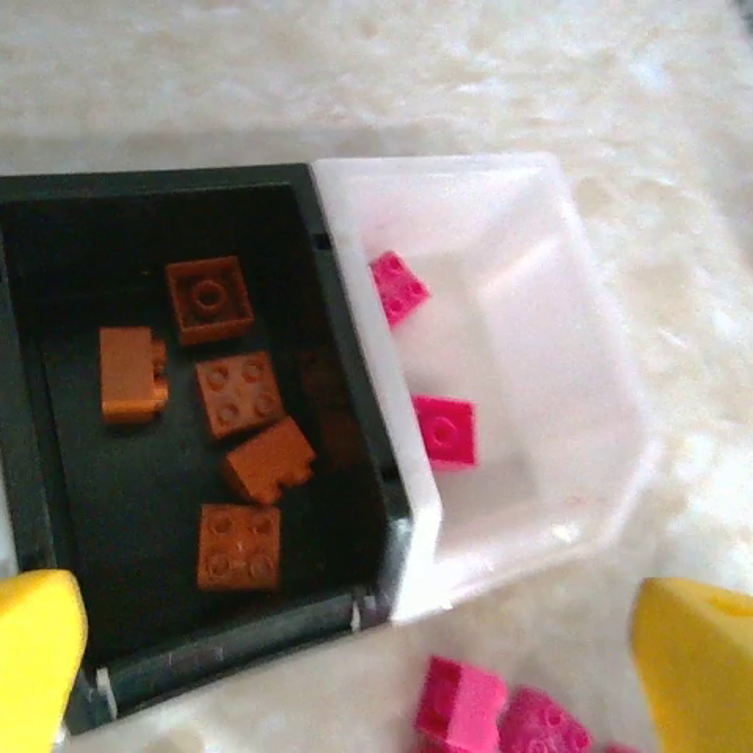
Should a gripper that must stay clear of the orange brick at x=275, y=458 avoid moving right from the orange lego at x=132, y=356, as seen by the camera?
Yes.
If the photo were cut vertically halfway between the orange lego at x=132, y=356 and the orange brick at x=275, y=458, would the orange brick at x=275, y=458 be on the left or right piece?
Right.
